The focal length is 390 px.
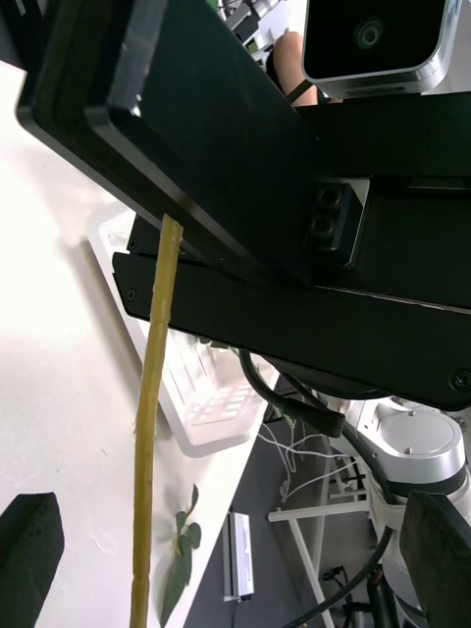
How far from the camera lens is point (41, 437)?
0.371 metres

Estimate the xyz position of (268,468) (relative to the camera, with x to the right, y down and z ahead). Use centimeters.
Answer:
(25.8, 113.9, 283.1)

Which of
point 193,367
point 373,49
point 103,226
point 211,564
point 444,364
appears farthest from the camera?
point 211,564

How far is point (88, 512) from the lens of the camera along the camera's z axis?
15.51 inches

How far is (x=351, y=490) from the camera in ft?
13.430

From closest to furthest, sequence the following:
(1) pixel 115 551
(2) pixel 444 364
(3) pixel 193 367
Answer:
(2) pixel 444 364 < (1) pixel 115 551 < (3) pixel 193 367

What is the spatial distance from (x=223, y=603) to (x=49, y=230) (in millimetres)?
2052

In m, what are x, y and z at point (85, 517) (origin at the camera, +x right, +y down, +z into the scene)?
(-0.150, 0.207, 0.388)

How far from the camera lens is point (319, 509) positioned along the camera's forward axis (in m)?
2.460

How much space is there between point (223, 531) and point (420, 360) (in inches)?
88.74

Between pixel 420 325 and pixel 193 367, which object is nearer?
pixel 420 325

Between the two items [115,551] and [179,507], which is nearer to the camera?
[115,551]

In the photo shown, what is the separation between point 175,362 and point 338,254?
0.561 metres

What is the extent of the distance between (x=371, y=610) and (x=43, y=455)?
392.4 cm

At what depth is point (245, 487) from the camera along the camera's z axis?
2431 mm

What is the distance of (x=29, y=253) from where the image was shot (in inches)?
16.71

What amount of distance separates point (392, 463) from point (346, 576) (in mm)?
4069

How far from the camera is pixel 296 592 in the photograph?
103.30 inches

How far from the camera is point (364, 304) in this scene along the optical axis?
0.082 metres

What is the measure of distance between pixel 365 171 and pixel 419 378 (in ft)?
0.159

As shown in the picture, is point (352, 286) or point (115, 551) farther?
point (115, 551)

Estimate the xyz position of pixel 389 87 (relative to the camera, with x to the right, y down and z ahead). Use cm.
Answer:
(4.9, -7.2, 12.0)

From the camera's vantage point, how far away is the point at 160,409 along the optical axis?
1.829 ft
